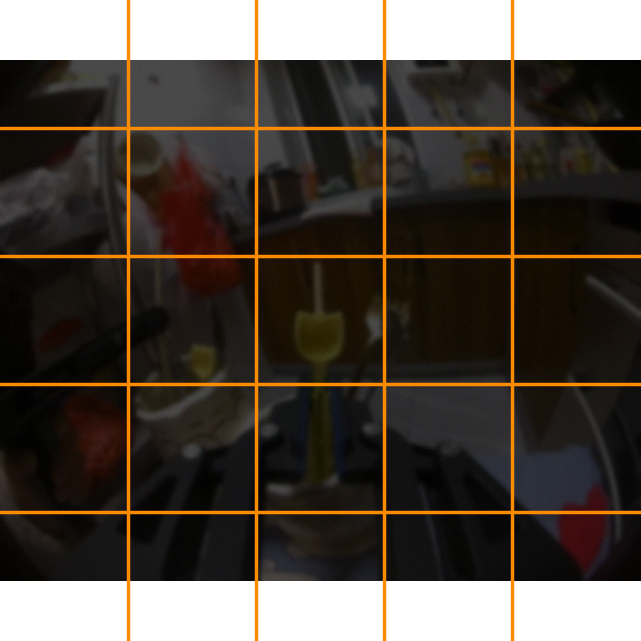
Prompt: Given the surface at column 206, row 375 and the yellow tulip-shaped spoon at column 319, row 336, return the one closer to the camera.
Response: The yellow tulip-shaped spoon at column 319, row 336.

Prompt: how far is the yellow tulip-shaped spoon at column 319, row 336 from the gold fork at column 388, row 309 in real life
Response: 1.6 inches.

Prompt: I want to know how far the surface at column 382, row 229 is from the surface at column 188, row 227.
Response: 27.0 inches.

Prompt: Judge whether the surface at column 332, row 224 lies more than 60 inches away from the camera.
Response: Nope.

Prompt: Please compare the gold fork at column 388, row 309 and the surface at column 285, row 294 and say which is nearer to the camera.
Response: The gold fork at column 388, row 309.

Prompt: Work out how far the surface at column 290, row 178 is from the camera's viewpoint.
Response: 40.7 inches.

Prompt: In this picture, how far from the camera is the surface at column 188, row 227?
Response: 28.4 inches.

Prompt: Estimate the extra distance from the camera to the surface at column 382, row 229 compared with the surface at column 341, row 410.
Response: 28.9 inches.

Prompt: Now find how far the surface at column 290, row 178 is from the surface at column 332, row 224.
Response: 15.8 inches.

